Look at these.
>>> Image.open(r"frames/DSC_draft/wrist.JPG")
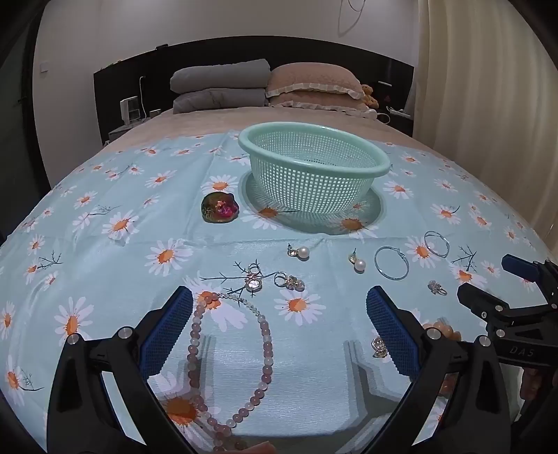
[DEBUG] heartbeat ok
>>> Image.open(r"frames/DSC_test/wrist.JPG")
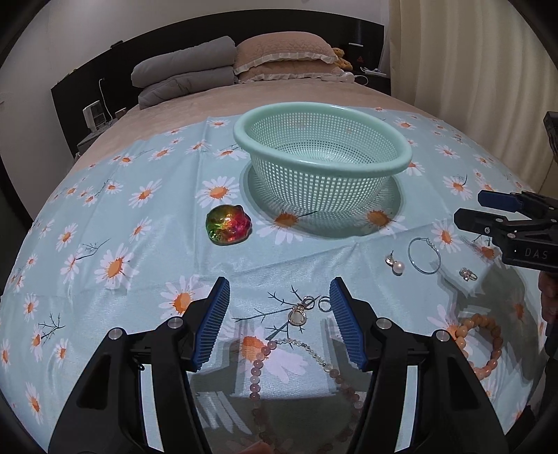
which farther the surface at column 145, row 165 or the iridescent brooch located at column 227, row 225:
the surface at column 145, row 165
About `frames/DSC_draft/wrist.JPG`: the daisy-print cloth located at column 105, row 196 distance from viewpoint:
29.0 cm
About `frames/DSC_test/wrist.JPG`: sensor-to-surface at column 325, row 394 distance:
11.0 cm
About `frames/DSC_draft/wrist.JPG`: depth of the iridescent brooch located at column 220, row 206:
24.2 cm
